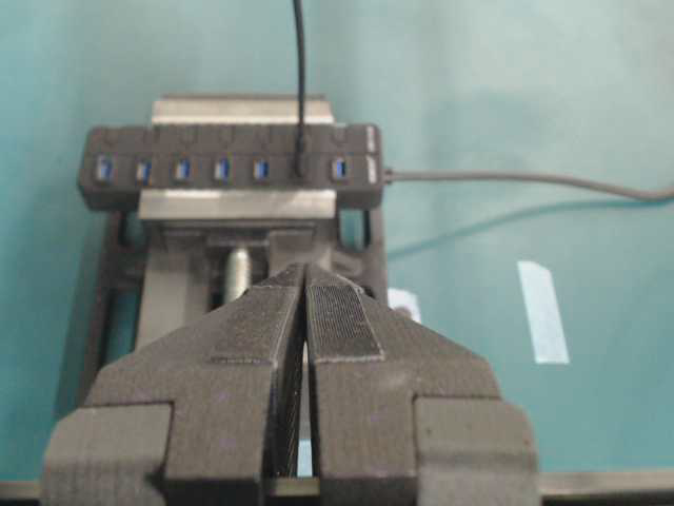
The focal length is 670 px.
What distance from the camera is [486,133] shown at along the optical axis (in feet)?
1.465

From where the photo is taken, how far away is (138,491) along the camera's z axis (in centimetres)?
7.4

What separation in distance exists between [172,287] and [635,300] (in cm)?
26.1

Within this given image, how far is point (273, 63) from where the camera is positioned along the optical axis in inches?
18.72

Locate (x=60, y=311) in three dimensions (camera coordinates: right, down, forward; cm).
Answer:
(-14.7, 3.5, 37.2)

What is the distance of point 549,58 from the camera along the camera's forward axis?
1.591 feet

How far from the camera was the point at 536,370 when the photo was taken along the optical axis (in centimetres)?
36.1

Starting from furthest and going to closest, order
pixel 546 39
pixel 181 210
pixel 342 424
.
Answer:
pixel 546 39, pixel 181 210, pixel 342 424

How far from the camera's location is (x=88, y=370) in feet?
1.127

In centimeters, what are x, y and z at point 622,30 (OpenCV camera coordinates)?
(22.5, -16.5, 50.3)

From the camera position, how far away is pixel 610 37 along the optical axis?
1.634ft

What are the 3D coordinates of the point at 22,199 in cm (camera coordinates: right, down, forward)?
(-18.5, -3.0, 41.0)

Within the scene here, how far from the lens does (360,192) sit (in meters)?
0.354

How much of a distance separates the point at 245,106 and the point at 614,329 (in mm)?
244

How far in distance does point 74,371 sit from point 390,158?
8.99 inches

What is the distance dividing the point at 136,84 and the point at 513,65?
266mm

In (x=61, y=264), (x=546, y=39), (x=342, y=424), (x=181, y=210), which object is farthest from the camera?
(x=546, y=39)

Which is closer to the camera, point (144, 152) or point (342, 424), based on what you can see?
point (342, 424)

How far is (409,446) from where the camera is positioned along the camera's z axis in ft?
0.253

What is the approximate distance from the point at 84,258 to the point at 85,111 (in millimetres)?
116

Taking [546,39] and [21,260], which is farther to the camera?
[546,39]

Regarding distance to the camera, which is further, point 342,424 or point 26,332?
point 26,332

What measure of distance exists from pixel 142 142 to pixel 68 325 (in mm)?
108
